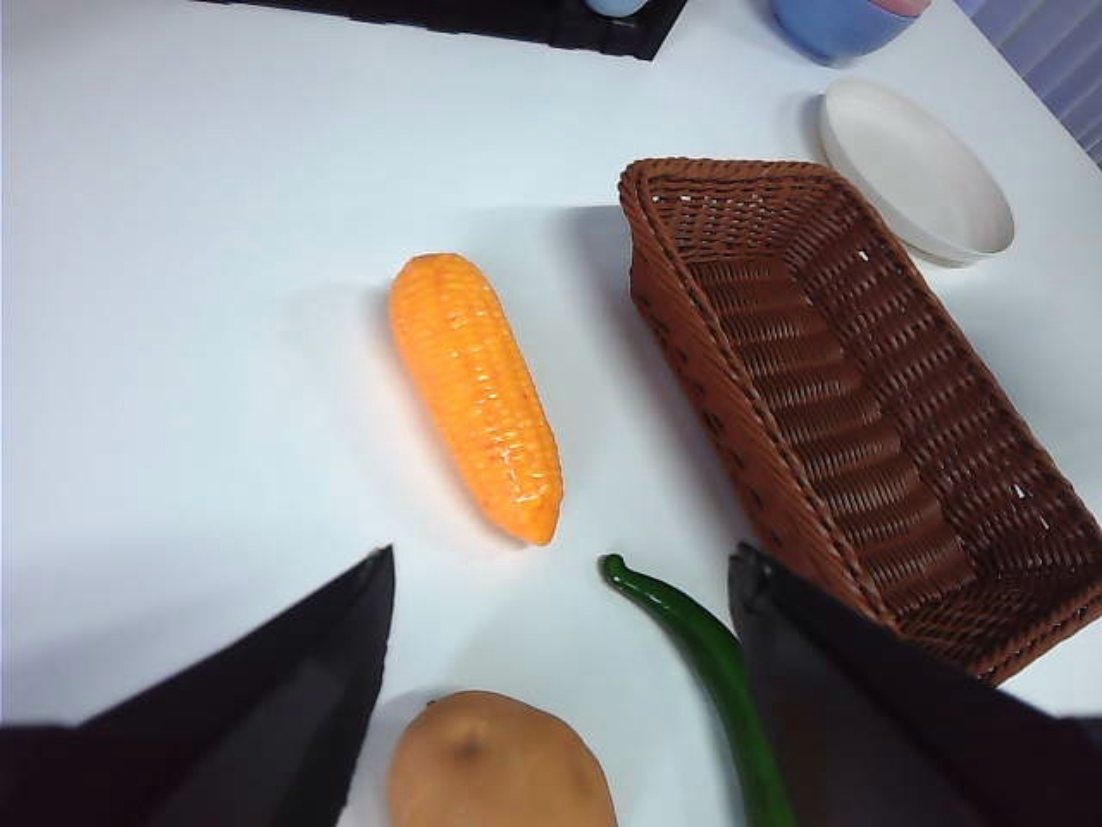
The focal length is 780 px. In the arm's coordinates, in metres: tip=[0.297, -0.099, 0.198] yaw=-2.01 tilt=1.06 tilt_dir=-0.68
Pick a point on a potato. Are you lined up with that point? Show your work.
Potato: pixel (484, 758)
Going straight down, the gripper lands at: (381, 764)
Error right in the image: about 0.023 m
Error up in the image: about -0.002 m
Image right, in the arm's axes = (cos(yaw), sin(yaw)) = (cos(-2.01), sin(-2.01)) = (-0.425, -0.905)
Image up, in the arm's axes = (-sin(yaw), cos(yaw)) = (0.905, -0.425)
Move = error right * image right + error up * image up = 0.023 * (-0.425, -0.905) + (-0.002) * (0.905, -0.425) = (-0.012, -0.020) m
Goal = tip + move = (0.297, -0.099) + (-0.012, -0.020) = (0.285, -0.119) m
Distance to move = sqrt((-0.012)^2 + (-0.020)^2) = 0.023 m
Lined up (within 0.02 m)? 0.023 >= 0.02, so no
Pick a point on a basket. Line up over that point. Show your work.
Basket: pixel (889, 472)
Going straight down, the gripper lands at: (381, 764)
Error right in the image: about 0.257 m
Error up in the image: about 0.175 m
Image right, in the arm's axes = (cos(yaw), sin(yaw)) = (cos(-2.01), sin(-2.01)) = (-0.425, -0.905)
Image up, in the arm's axes = (-sin(yaw), cos(yaw)) = (0.905, -0.425)
Move = error right * image right + error up * image up = 0.257 * (-0.425, -0.905) + 0.175 * (0.905, -0.425) = (0.049, -0.307) m
Goal = tip + move = (0.297, -0.099) + (0.049, -0.307) = (0.346, -0.406) m
Distance to move = sqrt(0.049^2 + (-0.307)^2) = 0.311 m
Lined up already (within 0.02 m)? 0.311 >= 0.02, so no
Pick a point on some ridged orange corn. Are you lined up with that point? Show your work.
Ridged orange corn: pixel (465, 360)
Going straight down, the gripper lands at: (381, 764)
Error right in the image: about 0.009 m
Error up in the image: about 0.149 m
Image right, in the arm's axes = (cos(yaw), sin(yaw)) = (cos(-2.01), sin(-2.01)) = (-0.425, -0.905)
Image up, in the arm's axes = (-sin(yaw), cos(yaw)) = (0.905, -0.425)
Move = error right * image right + error up * image up = 0.009 * (-0.425, -0.905) + 0.149 * (0.905, -0.425) = (0.131, -0.071) m
Goal = tip + move = (0.297, -0.099) + (0.131, -0.071) = (0.428, -0.170) m
Distance to move = sqrt(0.131^2 + (-0.071)^2) = 0.149 m
Lined up (within 0.02 m)? 0.149 >= 0.02, so no
